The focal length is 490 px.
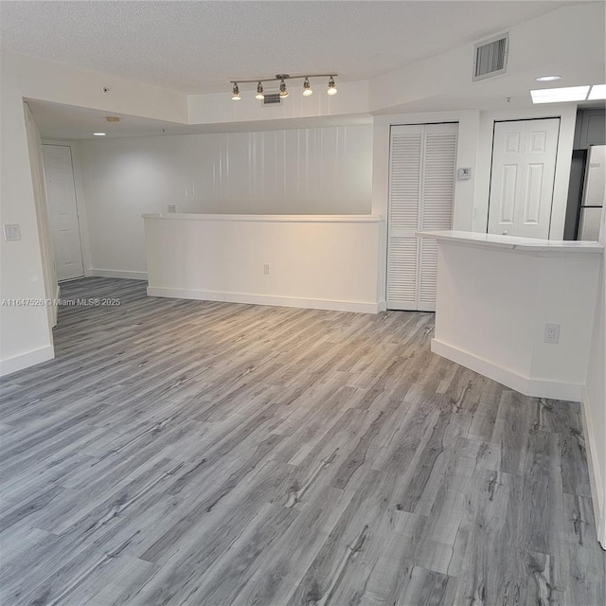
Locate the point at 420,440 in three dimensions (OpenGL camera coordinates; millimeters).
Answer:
(657, -768, -2709)

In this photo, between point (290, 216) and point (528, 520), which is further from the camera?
point (290, 216)

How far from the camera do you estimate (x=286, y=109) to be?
540cm

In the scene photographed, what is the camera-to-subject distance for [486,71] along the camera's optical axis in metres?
3.62

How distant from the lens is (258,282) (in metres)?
6.07

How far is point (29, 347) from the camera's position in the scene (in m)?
3.96

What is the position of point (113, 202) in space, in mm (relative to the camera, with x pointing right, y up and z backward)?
(-3045, 1617, -7797)

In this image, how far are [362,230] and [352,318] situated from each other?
38.9 inches

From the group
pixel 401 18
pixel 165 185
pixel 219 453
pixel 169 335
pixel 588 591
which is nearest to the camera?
pixel 588 591

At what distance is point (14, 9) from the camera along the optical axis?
2875 millimetres

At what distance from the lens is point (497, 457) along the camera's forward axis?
8.27 ft

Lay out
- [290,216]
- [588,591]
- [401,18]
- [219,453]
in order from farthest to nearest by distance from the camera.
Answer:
[290,216] > [401,18] > [219,453] > [588,591]

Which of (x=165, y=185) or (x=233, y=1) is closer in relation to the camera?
(x=233, y=1)

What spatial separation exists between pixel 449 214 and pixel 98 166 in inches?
220

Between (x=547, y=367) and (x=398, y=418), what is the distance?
1092mm

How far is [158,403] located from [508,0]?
3306mm

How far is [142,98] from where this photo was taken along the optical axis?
16.7 ft

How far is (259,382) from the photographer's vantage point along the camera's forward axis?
3.59m

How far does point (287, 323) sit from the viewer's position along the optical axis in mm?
5238

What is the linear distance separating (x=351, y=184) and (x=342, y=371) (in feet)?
10.7

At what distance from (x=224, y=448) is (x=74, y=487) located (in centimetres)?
75

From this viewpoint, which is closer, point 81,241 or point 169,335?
point 169,335

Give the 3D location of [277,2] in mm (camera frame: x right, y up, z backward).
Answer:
(-147, 1763, -2852)
